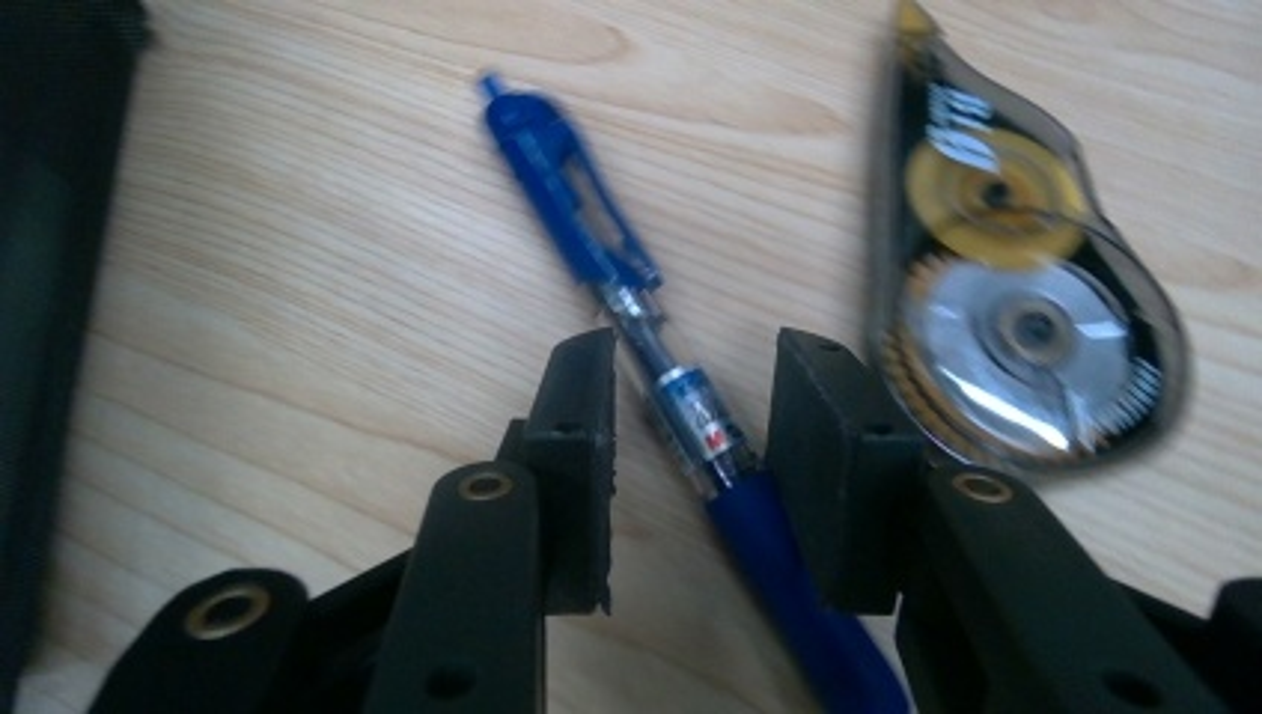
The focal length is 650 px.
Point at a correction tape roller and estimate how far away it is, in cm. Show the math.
Pixel: (1019, 281)
Endpoints: (892, 111), (1101, 462)
Apparent size = √((1101 - 892)² + (462 - 111)²) = 409 px
Actual size ≈ 7.3 cm
Distance = focal length · actual size / apparent size = 650 · 7.3 / 409 = 11.6 cm
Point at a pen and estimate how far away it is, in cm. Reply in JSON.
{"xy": [656, 358], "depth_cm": 11.4}
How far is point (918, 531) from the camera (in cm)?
7.0
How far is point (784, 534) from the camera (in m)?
0.092
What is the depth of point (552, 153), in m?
0.126
